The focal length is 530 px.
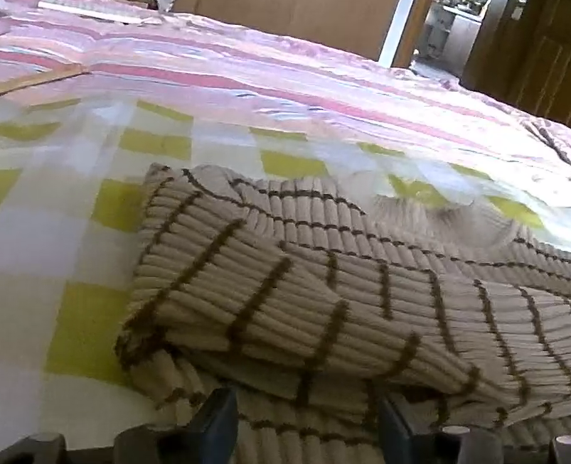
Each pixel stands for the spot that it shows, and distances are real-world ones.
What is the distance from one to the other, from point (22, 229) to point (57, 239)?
0.073 feet

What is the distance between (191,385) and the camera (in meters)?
0.182

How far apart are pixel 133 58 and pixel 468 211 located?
51.0cm

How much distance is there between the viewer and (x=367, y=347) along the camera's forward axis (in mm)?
196

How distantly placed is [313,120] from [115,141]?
267 millimetres

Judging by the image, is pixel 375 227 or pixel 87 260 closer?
pixel 87 260

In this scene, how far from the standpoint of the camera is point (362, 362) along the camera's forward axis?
195 mm

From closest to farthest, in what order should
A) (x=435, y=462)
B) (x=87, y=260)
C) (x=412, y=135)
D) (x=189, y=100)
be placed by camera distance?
1. (x=435, y=462)
2. (x=87, y=260)
3. (x=189, y=100)
4. (x=412, y=135)

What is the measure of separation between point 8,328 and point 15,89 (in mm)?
402

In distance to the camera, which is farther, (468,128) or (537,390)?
(468,128)

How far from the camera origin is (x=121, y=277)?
0.242 meters

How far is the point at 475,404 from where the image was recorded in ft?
0.668

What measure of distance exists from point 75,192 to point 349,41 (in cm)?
213.9

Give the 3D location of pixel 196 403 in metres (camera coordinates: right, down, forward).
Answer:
(-0.032, 0.060, 0.177)

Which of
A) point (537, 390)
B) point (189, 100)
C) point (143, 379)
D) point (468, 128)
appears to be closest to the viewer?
point (143, 379)

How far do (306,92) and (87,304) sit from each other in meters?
0.561

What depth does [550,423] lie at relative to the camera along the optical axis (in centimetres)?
22.0

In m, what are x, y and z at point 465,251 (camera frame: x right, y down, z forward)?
(0.129, 0.013, 0.367)

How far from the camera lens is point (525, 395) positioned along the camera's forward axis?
0.206 meters

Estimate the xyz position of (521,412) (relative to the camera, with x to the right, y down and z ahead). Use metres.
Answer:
(0.106, 0.080, 0.212)

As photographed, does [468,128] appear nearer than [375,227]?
No

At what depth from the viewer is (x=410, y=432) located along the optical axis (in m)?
0.106

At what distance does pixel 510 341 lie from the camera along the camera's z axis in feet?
0.728
